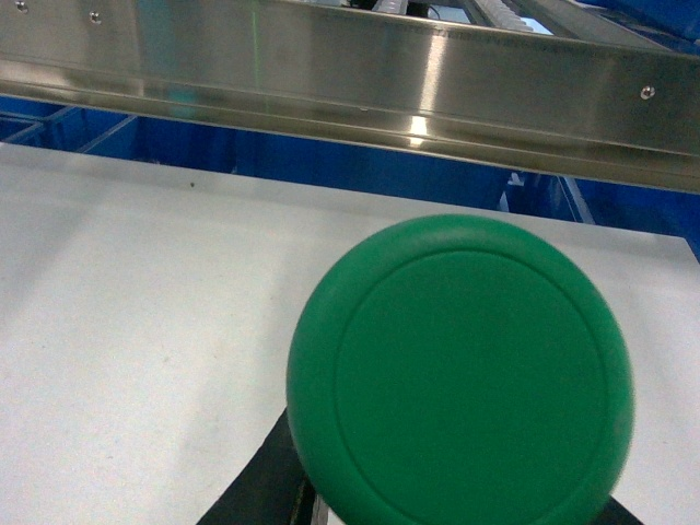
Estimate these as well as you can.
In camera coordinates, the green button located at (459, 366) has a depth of 0.061 metres.
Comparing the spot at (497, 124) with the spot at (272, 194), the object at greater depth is the spot at (272, 194).
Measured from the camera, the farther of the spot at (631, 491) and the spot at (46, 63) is the spot at (46, 63).
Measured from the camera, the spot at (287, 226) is 0.415 metres away.
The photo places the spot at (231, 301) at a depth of 0.353 metres.
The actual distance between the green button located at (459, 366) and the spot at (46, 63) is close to 0.443 metres.
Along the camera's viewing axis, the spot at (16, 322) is 0.326 metres out.
